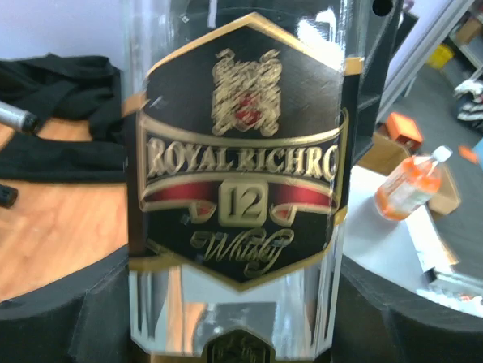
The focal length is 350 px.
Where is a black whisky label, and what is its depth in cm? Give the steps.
Position in the image: (242, 117)
Opposite edges: (136, 140), (347, 160)
Apparent span = sqrt((347 - 136)^2 + (160 - 140)^2) = 212 px
Real span ≈ 5.8 cm
Depth = focal length * real span / apparent span = 350 * 5.8 / 212 = 9.6 cm
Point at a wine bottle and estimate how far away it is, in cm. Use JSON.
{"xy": [242, 77], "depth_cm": 8.8}
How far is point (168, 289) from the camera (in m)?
0.098
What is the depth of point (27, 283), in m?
0.477
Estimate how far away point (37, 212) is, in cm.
55.1
